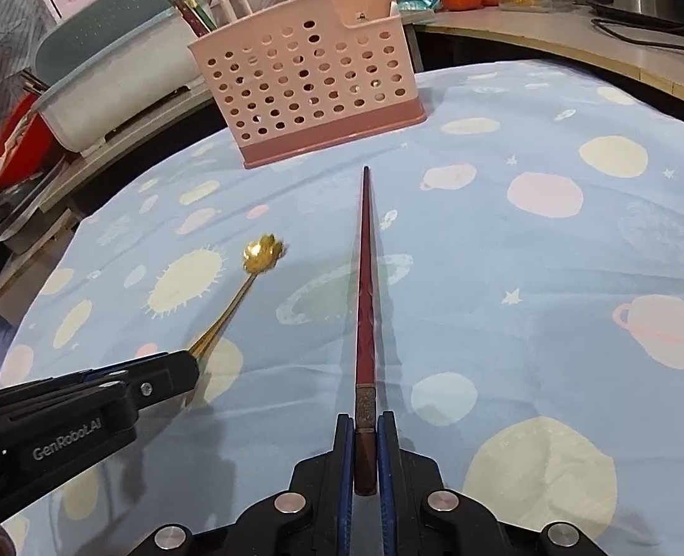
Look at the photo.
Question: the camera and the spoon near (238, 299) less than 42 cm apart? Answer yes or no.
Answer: yes

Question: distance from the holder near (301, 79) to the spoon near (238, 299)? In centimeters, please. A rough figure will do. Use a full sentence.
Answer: The distance separating the holder near (301, 79) and the spoon near (238, 299) is roughly 21 cm.

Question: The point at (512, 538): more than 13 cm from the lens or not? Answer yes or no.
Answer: no

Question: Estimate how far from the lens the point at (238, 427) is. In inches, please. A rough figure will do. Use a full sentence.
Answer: The camera is separated from the point at (238, 427) by 6 in.

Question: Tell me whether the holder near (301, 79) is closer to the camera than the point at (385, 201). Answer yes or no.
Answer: no

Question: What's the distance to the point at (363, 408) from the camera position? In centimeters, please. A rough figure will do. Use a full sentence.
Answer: The point at (363, 408) lies at roughly 13 cm from the camera.

